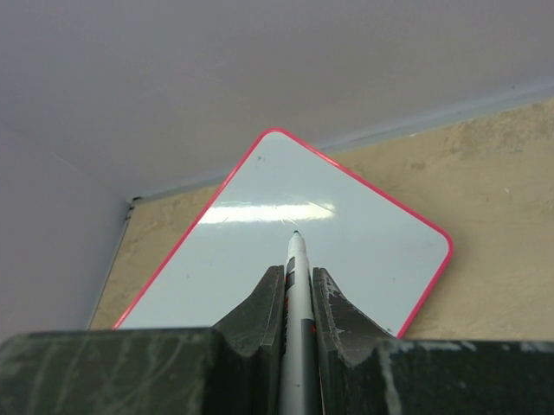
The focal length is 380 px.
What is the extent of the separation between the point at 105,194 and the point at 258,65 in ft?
1.944

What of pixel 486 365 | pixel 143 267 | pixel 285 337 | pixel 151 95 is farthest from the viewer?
pixel 143 267

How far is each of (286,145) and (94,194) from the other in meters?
0.646

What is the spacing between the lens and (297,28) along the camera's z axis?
53.3cm

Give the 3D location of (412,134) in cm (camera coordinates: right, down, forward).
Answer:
(23.0, -12.4, 62.2)

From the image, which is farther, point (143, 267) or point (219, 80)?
point (143, 267)

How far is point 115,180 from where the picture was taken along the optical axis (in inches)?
37.43

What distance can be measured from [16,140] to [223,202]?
1.951 feet

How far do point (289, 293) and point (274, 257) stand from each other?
1.184 ft

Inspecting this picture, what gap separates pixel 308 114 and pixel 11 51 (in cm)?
50.1

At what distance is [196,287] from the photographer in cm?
48.3

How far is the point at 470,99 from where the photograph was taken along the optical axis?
58.6cm

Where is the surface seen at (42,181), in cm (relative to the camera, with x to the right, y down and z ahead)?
(-51.4, -5.6, 86.3)

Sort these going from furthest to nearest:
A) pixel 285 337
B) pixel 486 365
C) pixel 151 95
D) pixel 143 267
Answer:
pixel 143 267 > pixel 151 95 > pixel 285 337 > pixel 486 365

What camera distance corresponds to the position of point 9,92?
738 millimetres

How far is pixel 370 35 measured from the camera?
0.524 meters

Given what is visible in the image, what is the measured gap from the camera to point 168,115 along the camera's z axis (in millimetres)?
727

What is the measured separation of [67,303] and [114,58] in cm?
55.0

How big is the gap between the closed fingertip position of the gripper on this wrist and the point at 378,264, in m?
0.341

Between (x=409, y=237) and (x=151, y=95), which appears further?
(x=151, y=95)

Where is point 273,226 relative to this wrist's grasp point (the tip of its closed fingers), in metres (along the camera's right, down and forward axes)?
(-0.014, -0.004, 0.343)

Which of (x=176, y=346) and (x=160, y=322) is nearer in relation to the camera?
(x=176, y=346)

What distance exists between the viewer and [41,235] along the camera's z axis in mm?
839

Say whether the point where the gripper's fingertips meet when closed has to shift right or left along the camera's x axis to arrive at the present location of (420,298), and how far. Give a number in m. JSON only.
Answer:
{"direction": "right", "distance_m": 0.167}

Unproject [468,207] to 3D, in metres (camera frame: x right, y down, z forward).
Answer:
(0.268, 0.001, 0.504)

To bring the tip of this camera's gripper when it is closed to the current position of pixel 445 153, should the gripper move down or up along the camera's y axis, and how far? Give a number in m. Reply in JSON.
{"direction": "up", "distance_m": 0.113}

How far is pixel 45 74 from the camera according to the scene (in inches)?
26.92
